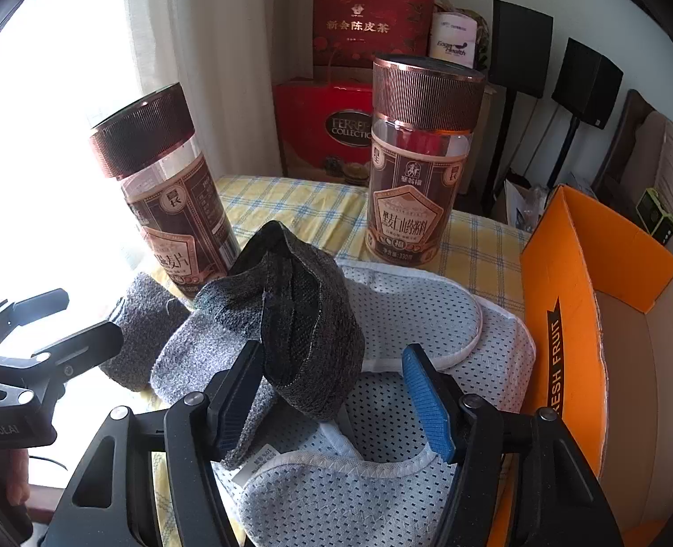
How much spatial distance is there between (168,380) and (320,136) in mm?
494

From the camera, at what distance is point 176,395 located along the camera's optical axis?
0.125 metres

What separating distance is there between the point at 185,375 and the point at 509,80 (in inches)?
28.90

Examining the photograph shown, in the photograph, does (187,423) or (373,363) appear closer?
(187,423)

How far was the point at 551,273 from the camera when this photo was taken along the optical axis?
0.517 feet

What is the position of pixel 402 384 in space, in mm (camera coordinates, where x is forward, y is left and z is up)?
(137, -36, -60)

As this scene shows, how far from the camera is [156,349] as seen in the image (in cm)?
16.3

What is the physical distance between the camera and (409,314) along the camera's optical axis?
0.539 ft

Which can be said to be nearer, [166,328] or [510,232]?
[166,328]

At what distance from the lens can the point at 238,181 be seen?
31.7 cm

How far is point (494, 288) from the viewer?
214 millimetres

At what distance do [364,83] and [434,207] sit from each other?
0.414m

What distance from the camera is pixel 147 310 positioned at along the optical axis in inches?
6.43

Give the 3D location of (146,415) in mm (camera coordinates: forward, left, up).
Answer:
(63, 61, -46)

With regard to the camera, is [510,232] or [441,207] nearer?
[441,207]

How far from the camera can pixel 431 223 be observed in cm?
17.3

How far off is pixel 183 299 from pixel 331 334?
15.8 cm

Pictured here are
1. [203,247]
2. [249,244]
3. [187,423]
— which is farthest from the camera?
[249,244]

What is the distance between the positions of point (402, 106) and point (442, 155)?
0.113ft

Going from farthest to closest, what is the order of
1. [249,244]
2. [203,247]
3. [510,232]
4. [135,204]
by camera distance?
[510,232] > [249,244] > [203,247] > [135,204]

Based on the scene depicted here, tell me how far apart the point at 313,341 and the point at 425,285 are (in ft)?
0.317

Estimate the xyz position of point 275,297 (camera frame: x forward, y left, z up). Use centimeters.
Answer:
(14.3, 3.2, -1.3)

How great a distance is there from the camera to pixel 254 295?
0.487ft
